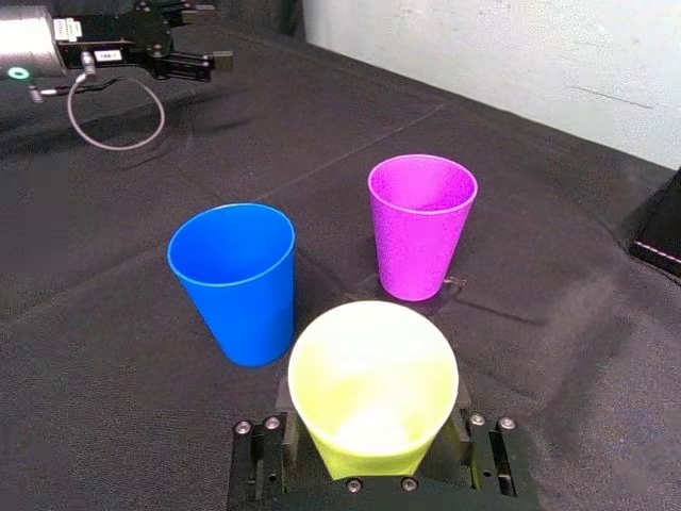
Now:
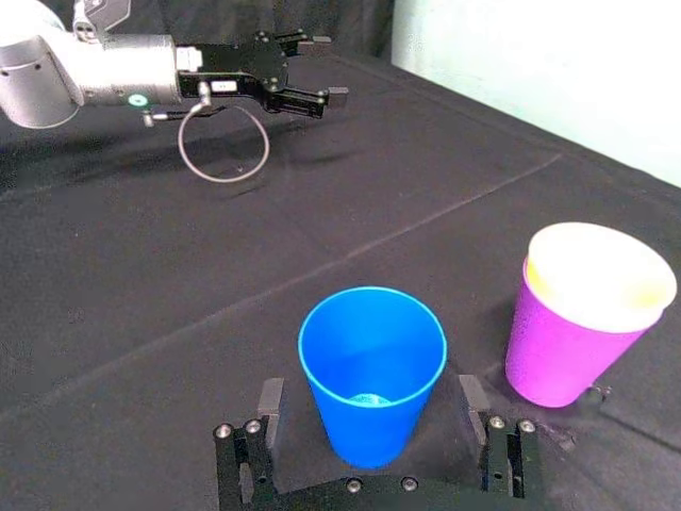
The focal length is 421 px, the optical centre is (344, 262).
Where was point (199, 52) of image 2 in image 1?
[78, 23]
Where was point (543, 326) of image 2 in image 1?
[385, 221]
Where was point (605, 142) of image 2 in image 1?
[499, 99]
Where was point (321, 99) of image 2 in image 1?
[206, 62]
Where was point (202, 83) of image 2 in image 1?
[84, 53]
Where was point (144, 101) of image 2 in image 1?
[25, 74]
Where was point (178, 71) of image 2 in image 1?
[56, 42]
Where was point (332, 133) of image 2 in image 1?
[233, 103]
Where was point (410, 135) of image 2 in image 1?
[308, 99]
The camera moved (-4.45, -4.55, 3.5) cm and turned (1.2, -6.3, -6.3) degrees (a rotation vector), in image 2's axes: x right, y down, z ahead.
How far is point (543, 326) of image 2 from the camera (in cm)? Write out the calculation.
In image 1: (385, 221)
Lens distortion: small
With the camera's turn undone = (385, 221) rotated by (-1.2, 6.3, 6.3) degrees = (436, 237)
Disparity in x = 436 - 543 = -107 px
Pixels from centre = 436 - 344 = 92 px
Depth = (focal length · move right - pixels from centre · move ahead) / disparity = (421 · (-4.45) - 92 · 3.5) / (-107) = (-1873.45 - 322) / (-107) = -2195.45 / (-107) = 20.5 cm
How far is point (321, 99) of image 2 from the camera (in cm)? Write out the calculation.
In image 1: (206, 62)
Lens distortion: small
With the camera's turn undone = (206, 62) rotated by (-1.2, 6.3, 6.3) degrees = (278, 67)
Disparity in x = 278 - 321 = -43 px
Pixels from centre = 278 - 344 = -66 px
Depth = (focal length · move right - pixels from centre · move ahead) / disparity = (421 · (-4.45) - (-66) · 3.5) / (-43) = (-1873.45 - (-231)) / (-43) = -1642.45 / (-43) = 38.2 cm
